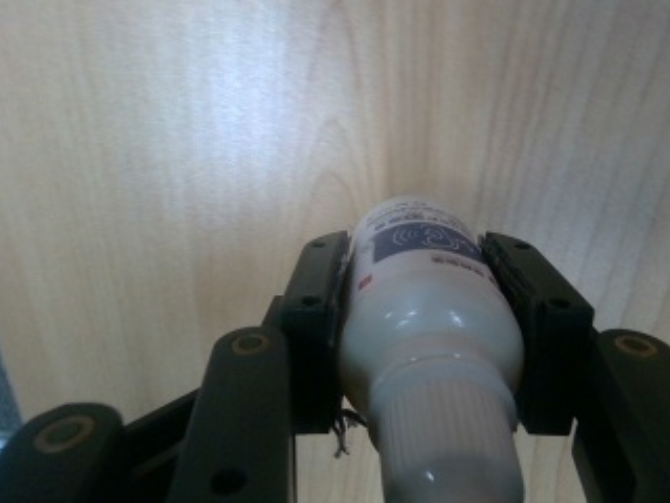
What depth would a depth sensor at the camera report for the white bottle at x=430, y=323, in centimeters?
7.1
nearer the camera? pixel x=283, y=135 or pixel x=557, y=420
pixel x=557, y=420
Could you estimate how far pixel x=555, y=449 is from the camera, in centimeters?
17.3
